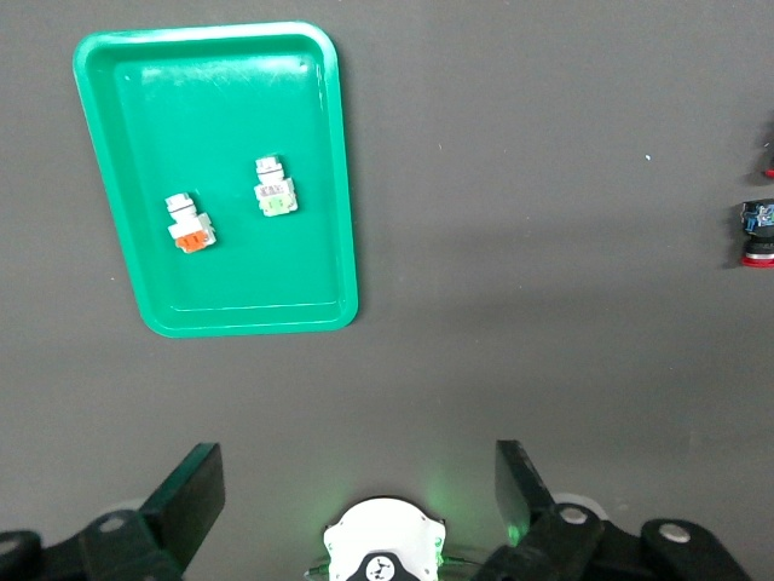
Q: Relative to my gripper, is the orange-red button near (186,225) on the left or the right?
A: Left.
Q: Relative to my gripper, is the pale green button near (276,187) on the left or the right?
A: Left.
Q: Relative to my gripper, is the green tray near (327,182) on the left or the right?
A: Left.
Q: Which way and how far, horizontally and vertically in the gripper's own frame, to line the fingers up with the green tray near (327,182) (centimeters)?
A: Left by 6.2cm / up by 15.8cm.
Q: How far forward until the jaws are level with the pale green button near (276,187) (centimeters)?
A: About 35.5cm.
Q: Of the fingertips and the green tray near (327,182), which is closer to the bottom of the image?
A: The fingertips.
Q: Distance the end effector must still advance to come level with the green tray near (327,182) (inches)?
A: About 15.0in.
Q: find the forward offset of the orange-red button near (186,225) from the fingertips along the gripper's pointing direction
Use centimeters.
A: About 36.6cm.
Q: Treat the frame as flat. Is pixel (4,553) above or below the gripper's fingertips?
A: Below.
